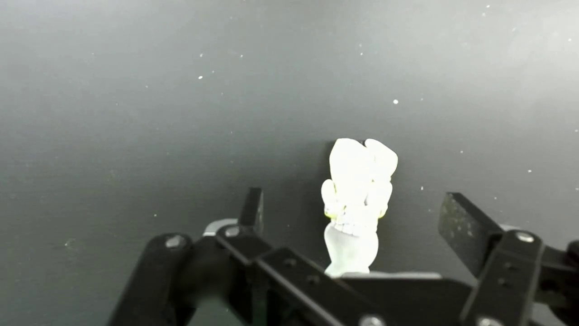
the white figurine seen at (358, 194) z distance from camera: 0.195 m
